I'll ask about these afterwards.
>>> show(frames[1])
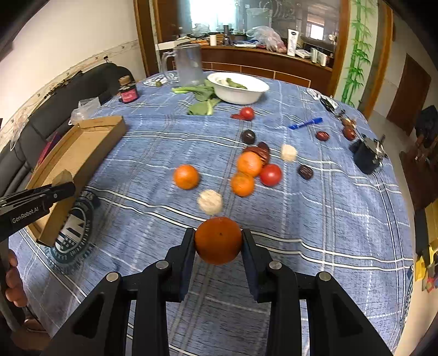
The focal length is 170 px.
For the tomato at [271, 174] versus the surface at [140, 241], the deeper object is the tomato at [271, 174].
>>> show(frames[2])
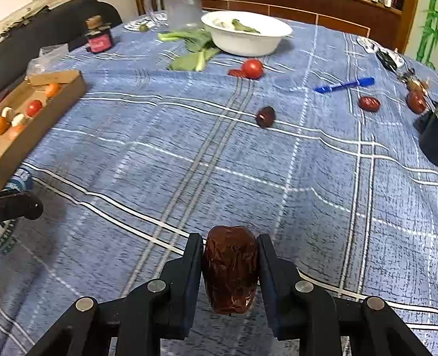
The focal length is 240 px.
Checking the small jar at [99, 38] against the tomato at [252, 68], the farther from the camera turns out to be the small jar.
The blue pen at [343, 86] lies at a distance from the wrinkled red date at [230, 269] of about 313mm.
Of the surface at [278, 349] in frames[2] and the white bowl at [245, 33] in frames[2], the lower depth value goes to the surface at [278, 349] in frames[2].
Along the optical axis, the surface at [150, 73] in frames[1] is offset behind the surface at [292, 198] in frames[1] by 1003mm.
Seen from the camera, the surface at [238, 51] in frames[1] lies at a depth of 701mm.
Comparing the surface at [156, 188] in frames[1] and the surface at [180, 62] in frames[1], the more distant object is the surface at [180, 62] in frames[1].
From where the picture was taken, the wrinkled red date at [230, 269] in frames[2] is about 98mm away.
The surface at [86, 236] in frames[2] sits 182mm from the camera.
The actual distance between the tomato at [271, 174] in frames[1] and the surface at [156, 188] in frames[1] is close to 160mm.
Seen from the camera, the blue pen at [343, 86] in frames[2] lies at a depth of 294mm.
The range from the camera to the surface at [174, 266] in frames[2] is 91mm.
